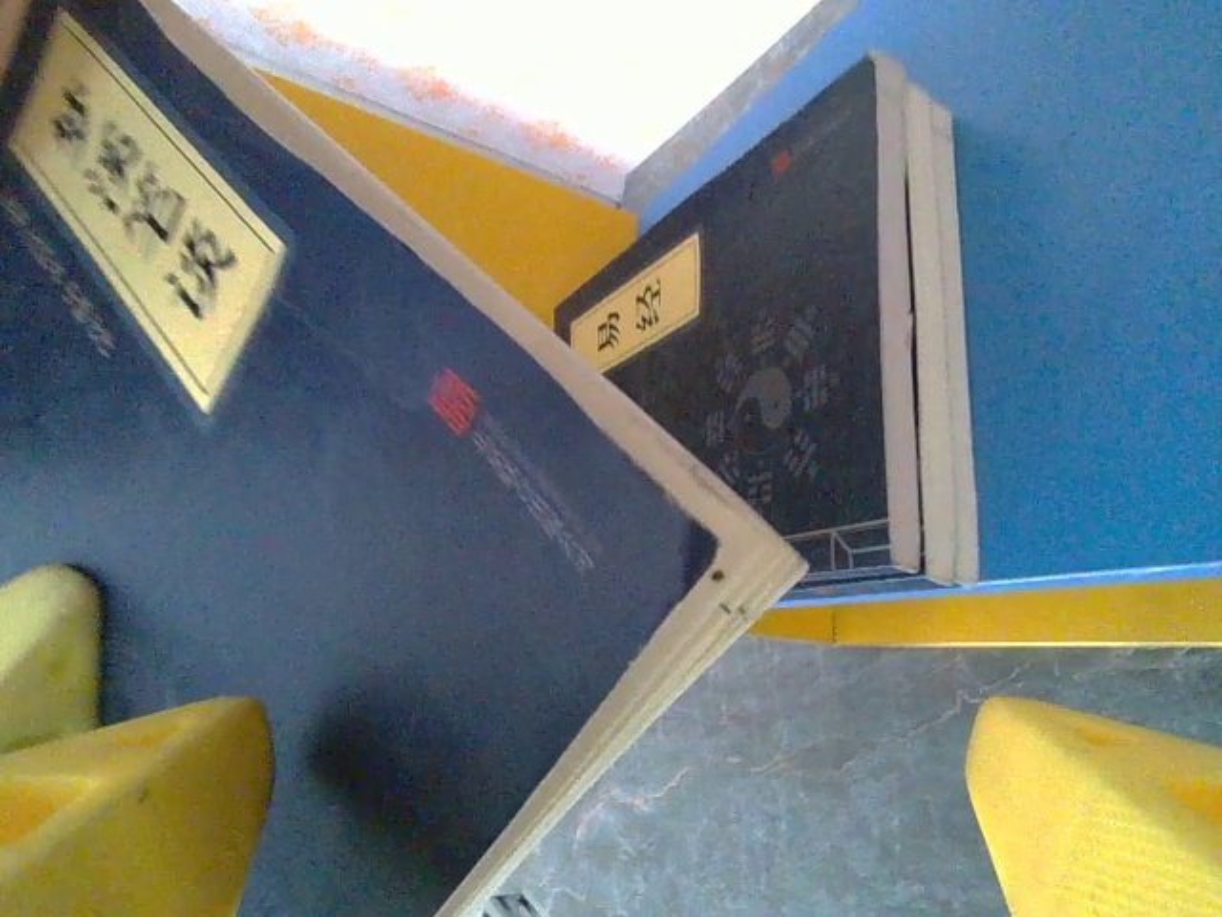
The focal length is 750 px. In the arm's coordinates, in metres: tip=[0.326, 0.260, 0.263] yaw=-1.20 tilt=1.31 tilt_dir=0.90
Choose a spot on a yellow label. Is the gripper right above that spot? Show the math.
Yellow label: pixel (180, 247)
Going straight down, the gripper lands at: (621, 733)
Error right in the picture ≈ -0.022 m
Error up in the picture ≈ 0.071 m
Picture right, in the arm's axes = (cos(yaw), sin(yaw)) = (cos(-1.20), sin(-1.20)) = (0.362, -0.932)
Picture up, in the arm's axes = (-sin(yaw), cos(yaw)) = (0.932, 0.362)
Move = error right × picture right + error up × picture up = -0.022 × (0.362, -0.932) + 0.071 × (0.932, 0.362) = (0.058, 0.046) m
Goal = tip + move = (0.326, 0.260) + (0.058, 0.046) = (0.384, 0.306) m
Length of the move = √(0.058² + 0.046²) = 0.074 m
Lined up (within 0.02 m)? 0.074 ≥ 0.02, so no
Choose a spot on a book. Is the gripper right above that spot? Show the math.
Book: pixel (778, 323)
Going straight down, the gripper lands at: (621, 733)
Error right in the picture ≈ -0.033 m (measured in the arm's xy plane; from this camera angle, the point appears right of the landing spot)
Error up in the picture ≈ 0.116 m
Picture right, in the arm's axes = (cos(yaw), sin(yaw)) = (cos(-1.20), sin(-1.20)) = (0.362, -0.932)
Picture up, in the arm's axes = (-sin(yaw), cos(yaw)) = (0.932, 0.362)
Move = error right × picture right + error up × picture up = -0.033 × (0.362, -0.932) + 0.116 × (0.932, 0.362) = (0.096, 0.073) m
Goal = tip + move = (0.326, 0.260) + (0.096, 0.073) = (0.422, 0.333) m
Length of the move = √(0.096² + 0.073²) = 0.121 m
Lined up (within 0.02 m)? 0.121 ≥ 0.02, so no
